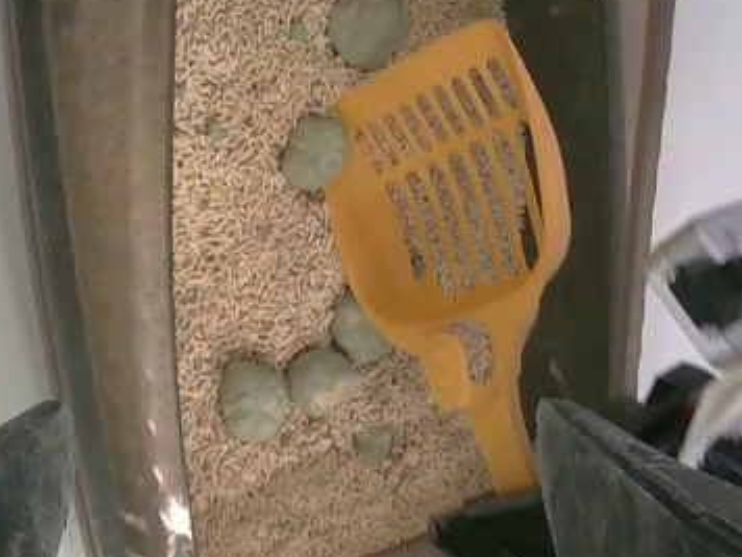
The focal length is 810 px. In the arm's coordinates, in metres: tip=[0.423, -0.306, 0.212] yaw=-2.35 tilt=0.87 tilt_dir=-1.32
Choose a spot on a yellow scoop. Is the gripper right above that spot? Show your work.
Yellow scoop: at (455, 172)
Where the gripper would land: (110, 331)
Gap right in the picture ~ 0.145 m
Gap up in the picture ~ 0.049 m
Picture right, in the arm's axes = (cos(yaw), sin(yaw)) = (cos(-2.35), sin(-2.35)) = (-0.703, -0.711)
Picture up, in the arm's axes = (-sin(yaw), cos(yaw)) = (0.711, -0.703)
Move = gap right * picture right + gap up * picture up = 0.145 * (-0.703, -0.711) + 0.049 * (0.711, -0.703) = (-0.067, -0.138) m
Target = tip + move = (0.423, -0.306) + (-0.067, -0.138) = (0.356, -0.444) m
Length of the move = sqrt((-0.067)**2 + (-0.138)**2) = 0.153 m
Lined up (within 0.02 m)? 0.153 >= 0.02, so no
